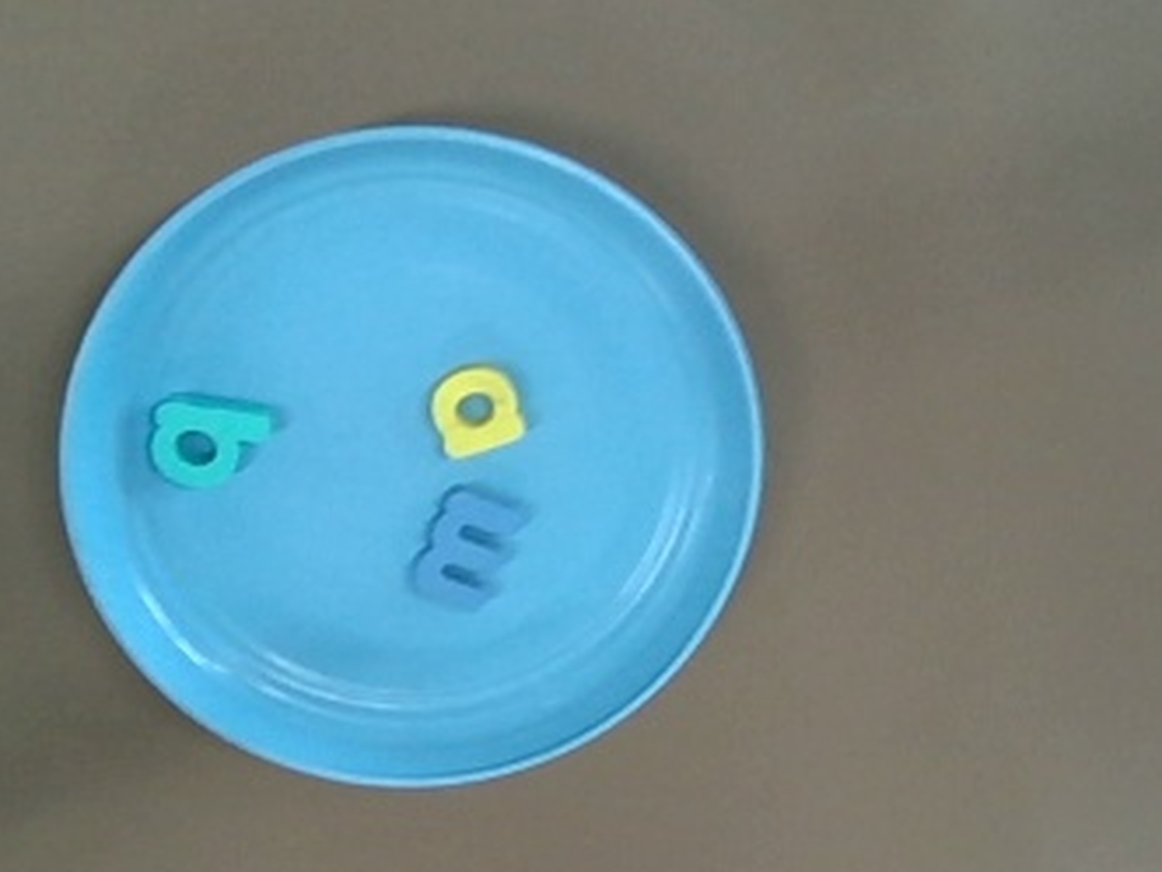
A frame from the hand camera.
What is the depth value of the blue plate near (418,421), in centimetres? Approx. 40.2 centimetres.
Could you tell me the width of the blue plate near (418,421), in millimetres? Approx. 197 millimetres.
